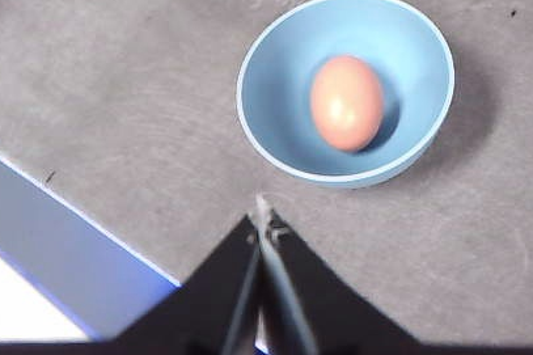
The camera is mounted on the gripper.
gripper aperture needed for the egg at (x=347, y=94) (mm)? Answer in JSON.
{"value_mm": 42}
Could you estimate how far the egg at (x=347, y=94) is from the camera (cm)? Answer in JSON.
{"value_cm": 34.1}
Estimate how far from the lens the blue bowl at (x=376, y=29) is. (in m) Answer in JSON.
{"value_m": 0.360}
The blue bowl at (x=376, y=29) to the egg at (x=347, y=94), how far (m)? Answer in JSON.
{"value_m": 0.049}
